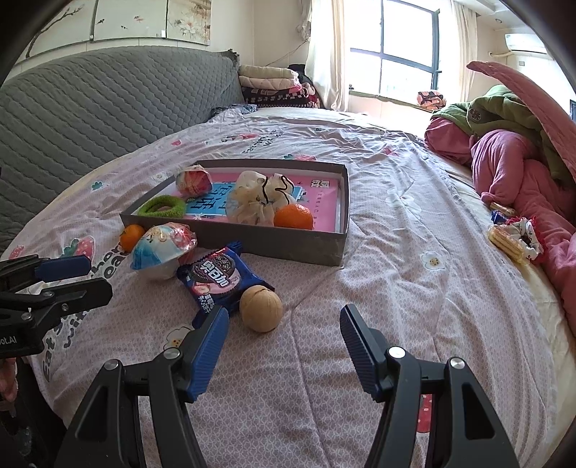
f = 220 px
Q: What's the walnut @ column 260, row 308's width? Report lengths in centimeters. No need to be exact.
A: Around 3 cm across.
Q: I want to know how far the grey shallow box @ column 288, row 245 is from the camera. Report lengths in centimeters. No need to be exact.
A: Maybe 21 cm.
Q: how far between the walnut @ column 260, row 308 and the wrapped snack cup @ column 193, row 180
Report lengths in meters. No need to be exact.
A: Approximately 0.25 m.
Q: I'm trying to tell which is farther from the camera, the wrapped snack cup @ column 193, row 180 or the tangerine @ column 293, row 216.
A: The wrapped snack cup.
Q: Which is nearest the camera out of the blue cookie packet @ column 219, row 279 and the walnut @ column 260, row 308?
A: That would be the walnut.
